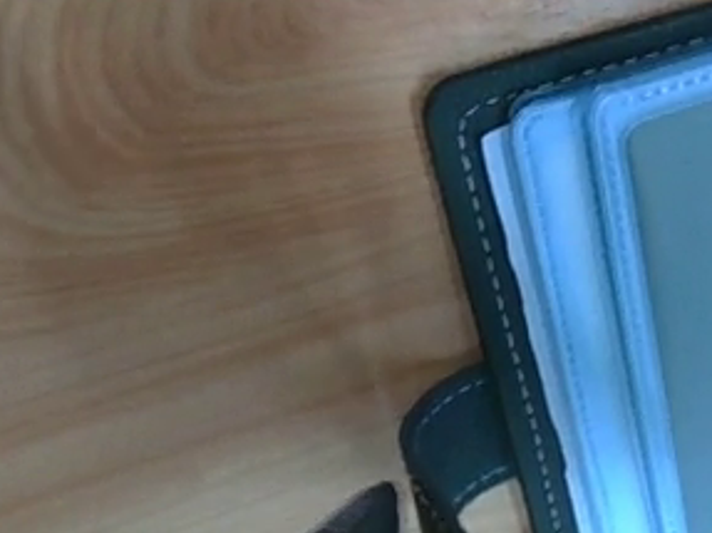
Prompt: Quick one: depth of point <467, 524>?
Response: 16.6 cm, roughly.

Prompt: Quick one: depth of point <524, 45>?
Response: 13.7 cm, roughly.

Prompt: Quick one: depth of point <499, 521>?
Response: 16.8 cm, roughly.

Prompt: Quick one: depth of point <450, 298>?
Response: 15.0 cm, roughly.

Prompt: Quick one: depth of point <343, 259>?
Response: 14.5 cm, roughly.

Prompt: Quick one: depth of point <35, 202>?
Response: 13.6 cm, roughly.

